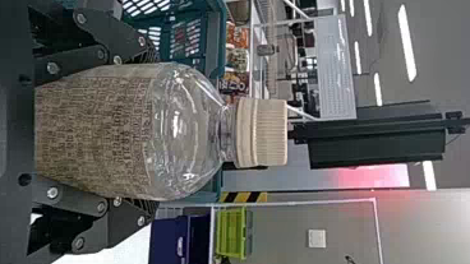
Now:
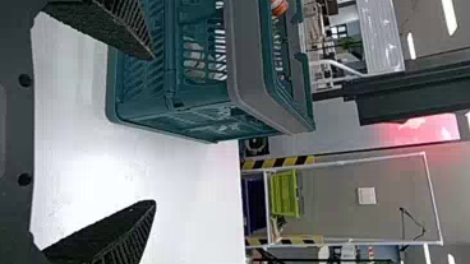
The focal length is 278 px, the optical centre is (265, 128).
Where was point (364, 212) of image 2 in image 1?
[313, 256]
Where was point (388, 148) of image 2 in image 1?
[343, 190]
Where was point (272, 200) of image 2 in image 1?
[218, 239]
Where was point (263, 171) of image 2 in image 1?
[211, 207]
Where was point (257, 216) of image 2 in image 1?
[199, 256]
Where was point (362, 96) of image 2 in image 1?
[312, 140]
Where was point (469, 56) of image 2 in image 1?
[415, 111]
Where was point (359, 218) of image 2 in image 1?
[307, 263]
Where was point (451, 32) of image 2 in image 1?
[411, 78]
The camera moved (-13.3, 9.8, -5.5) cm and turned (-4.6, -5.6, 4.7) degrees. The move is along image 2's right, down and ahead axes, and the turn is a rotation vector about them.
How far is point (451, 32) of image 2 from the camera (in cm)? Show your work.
Match in image 1: (411, 78)
Lens distortion: small
With the camera's turn undone = (411, 78) rotated by (4.6, 5.6, -4.7) degrees = (445, 37)
Shift in x = 445 - 451 = -6 px, too small to triangulate
Estimated depth ≈ 403.5 cm
